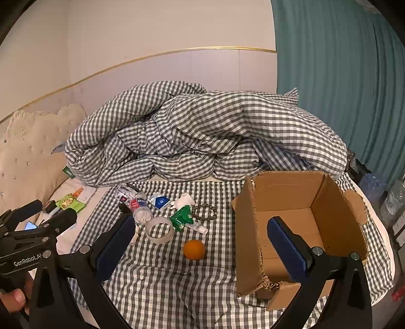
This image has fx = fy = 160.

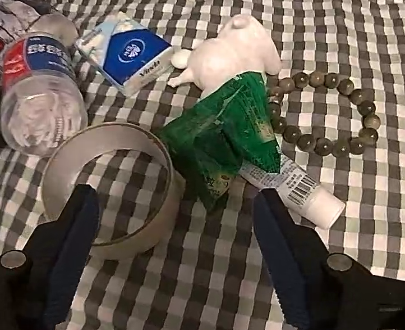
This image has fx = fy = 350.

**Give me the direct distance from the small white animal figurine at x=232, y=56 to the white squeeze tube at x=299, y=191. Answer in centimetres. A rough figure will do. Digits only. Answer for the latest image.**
10

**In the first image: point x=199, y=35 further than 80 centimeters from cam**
yep

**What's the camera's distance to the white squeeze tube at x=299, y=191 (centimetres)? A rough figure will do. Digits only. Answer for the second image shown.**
20

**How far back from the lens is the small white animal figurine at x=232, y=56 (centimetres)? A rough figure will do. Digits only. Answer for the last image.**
23

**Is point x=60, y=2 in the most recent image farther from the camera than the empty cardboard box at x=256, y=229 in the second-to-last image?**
yep

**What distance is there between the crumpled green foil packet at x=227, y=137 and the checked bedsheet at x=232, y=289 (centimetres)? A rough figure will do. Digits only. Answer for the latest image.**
9

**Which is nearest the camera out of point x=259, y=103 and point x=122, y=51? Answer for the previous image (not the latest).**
point x=259, y=103

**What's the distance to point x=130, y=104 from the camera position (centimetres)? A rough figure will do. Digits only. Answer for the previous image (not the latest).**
52

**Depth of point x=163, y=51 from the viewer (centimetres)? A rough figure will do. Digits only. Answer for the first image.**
107

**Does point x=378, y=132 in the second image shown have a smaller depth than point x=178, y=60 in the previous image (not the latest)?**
yep

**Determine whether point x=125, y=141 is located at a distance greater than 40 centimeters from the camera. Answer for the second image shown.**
nope

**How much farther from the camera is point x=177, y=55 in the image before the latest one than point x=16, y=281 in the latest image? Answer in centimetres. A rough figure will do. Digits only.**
102

